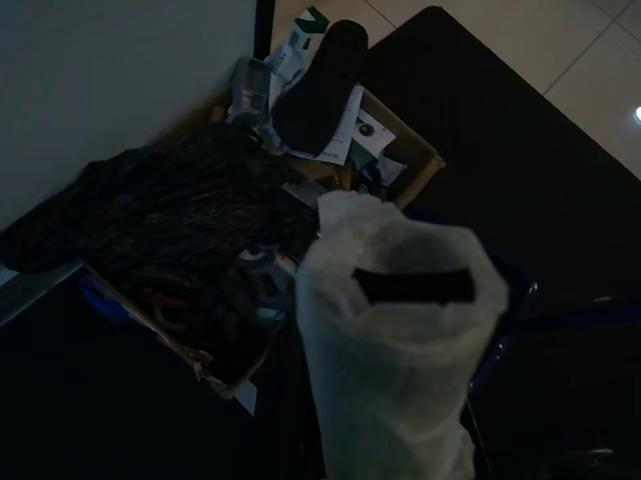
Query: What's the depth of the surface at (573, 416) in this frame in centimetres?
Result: 65.7
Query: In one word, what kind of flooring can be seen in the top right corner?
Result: Tile
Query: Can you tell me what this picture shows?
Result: A dim view looks down on a whitish wrapped object in front of cardboard boxes full of assorted items and a crumpled black plastic bag, with a tiled floor in the top right corner.
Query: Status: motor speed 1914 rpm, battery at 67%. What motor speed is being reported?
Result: The reported motor speed is 1914 rpm.
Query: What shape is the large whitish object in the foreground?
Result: Roughly cylindrical, like a tube
